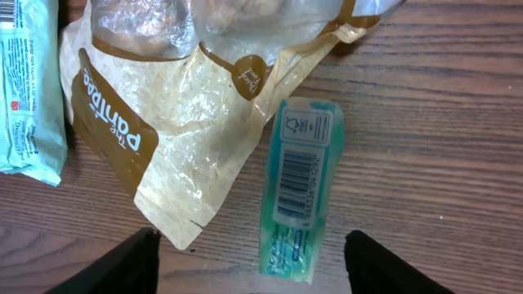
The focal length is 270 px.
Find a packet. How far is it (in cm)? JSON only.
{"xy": [169, 111], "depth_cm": 12.9}
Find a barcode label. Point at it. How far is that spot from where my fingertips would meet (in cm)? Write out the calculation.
Where the fingertips would meet: at (258, 243), depth ≈ 9.5 cm
Barcode label: at (300, 158), depth ≈ 9.9 cm
Ahead = object depth - fingertip depth = 9.9 - 9.5 = 0.4 cm
Right of the fingertips ≈ 1.6 cm
Down from the fingertips ≈ -3.0 cm
Straight-line distance = √(ahead² + right² + down²) = √(0.4² + 1.6² + (-3.0)²) = 3.4 cm
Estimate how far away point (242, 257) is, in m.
0.169
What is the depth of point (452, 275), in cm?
14.6
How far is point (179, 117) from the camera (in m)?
0.129
